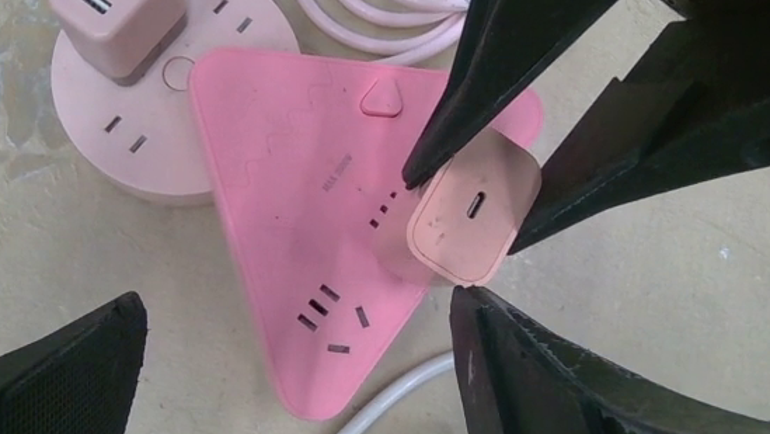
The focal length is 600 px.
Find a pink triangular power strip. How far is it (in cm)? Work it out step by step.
Pixel: (306, 141)
Edges: (288, 408), (319, 57)
Span in the image = sqrt((319 - 288)^2 + (408 - 57)^2) = 352 px
True span ≈ 12.4 cm
Distance from the camera = focal length * true span / span in the image = 600 * 12.4 / 352 = 21.1 cm
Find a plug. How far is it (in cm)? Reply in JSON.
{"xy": [117, 0], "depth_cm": 19.8}
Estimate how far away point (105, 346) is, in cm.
12.1
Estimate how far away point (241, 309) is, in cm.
26.0
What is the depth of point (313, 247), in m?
0.209
